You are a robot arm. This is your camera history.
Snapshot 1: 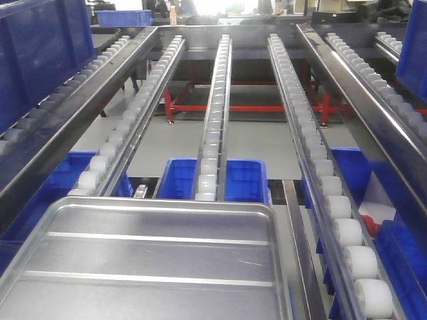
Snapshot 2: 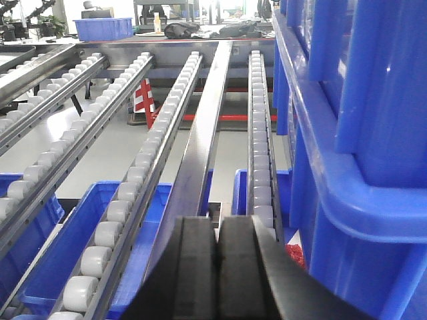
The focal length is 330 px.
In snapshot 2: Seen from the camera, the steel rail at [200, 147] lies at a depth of 493 mm.
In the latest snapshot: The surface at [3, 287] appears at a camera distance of 754 mm.
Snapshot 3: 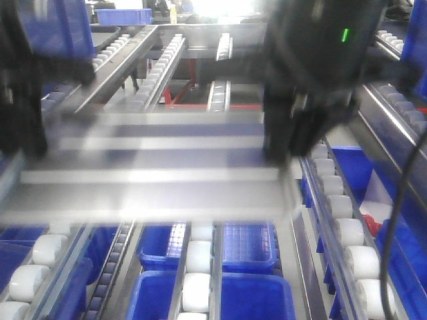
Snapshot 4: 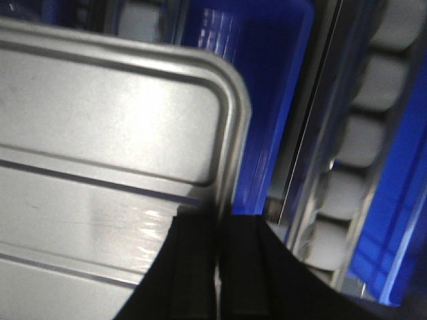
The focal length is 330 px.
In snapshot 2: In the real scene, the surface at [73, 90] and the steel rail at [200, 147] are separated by 473 mm, point to point.
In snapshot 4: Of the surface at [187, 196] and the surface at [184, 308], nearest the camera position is the surface at [184, 308].
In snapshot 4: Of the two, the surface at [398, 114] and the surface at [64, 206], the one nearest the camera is the surface at [64, 206].
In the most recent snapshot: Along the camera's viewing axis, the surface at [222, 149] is 118 mm out.
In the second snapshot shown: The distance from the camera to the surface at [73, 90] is 810 mm.
